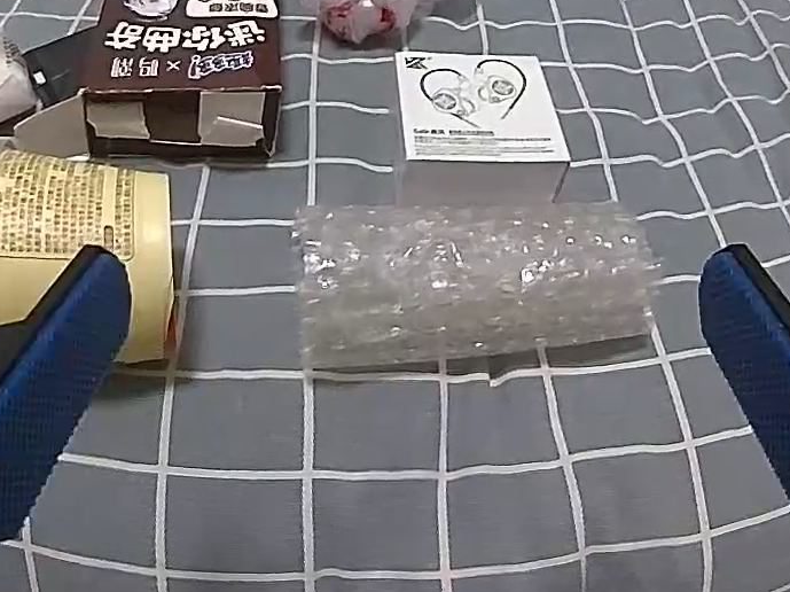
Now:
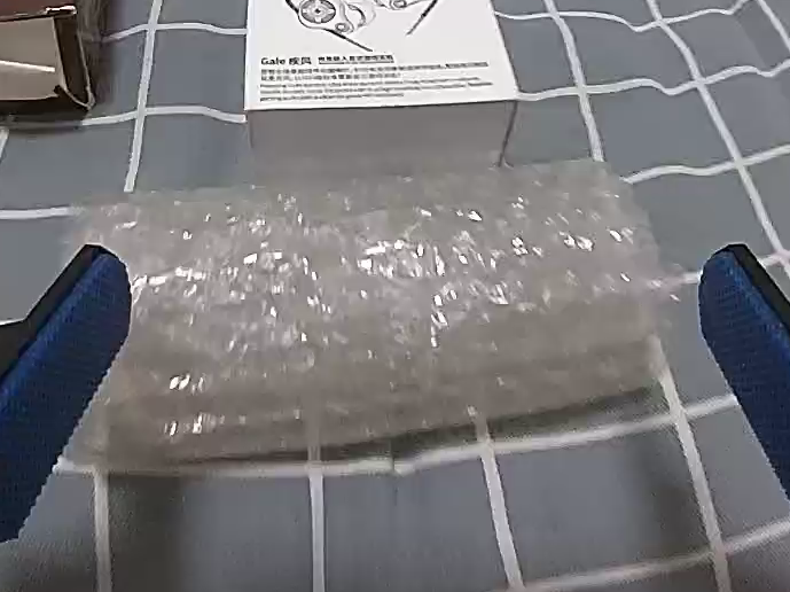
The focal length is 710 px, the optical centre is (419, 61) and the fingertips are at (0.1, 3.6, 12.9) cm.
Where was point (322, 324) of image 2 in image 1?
[459, 280]
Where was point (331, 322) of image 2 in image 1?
[464, 280]
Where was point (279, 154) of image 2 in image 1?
[421, 188]
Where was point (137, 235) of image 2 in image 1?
[338, 232]
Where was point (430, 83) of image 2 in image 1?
[517, 149]
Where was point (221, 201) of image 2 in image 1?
[392, 212]
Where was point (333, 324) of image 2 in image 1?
[465, 281]
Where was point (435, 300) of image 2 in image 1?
[524, 268]
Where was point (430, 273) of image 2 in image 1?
[521, 254]
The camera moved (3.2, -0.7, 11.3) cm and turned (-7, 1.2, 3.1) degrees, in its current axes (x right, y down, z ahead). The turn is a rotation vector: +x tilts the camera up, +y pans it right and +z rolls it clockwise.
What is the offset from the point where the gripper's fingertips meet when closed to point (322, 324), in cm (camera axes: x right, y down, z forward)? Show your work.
Match in image 1: (459, 280)
Lens distortion: small
Without the rotation = (459, 280) rotated by (7, -1.2, -3.1) degrees = (452, 186)
Disparity in y = 186 - 324 = -138 px
Pixels from centre = 186 - 61 = 125 px
Depth = (focal length * move down - pixels from centre * move ahead) / disparity = (710 * (-0.7) - 125 * 11.3) / (-138) = (-497 - 1412.5) / (-138) = -1909.5 / (-138) = 13.8 cm
Right of the camera: about -2.0 cm
Down from the camera: about 5.4 cm
From the fingertips = (right, down, depth) - fingertips = (-2.0, 5.4, 13.8) - (0.1, 3.6, 12.9) = (-2.1, 1.8, 0.9) cm
Between the fingers? no
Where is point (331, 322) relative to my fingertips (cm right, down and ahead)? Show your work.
Match in image 1: (464, 280)
Lens distortion: small
Without the rotation = (464, 280) rotated by (7, -1.2, -3.1) degrees = (457, 186)
Disparity in y = 186 - 322 = -136 px
Pixels from centre = 186 - 61 = 125 px
Depth = (focal length * move down - pixels from centre * move ahead) / disparity = (710 * (-0.7) - 125 * 11.3) / (-136) = (-497 - 1412.5) / (-136) = -1909.5 / (-136) = 14.0 cm
Right of the camera: about -1.8 cm
Down from the camera: about 5.4 cm
From the fingertips = (right, down, depth) - fingertips = (-1.8, 5.4, 14.0) - (0.1, 3.6, 12.9) = (-1.9, 1.8, 1.1) cm
Between the fingers? no
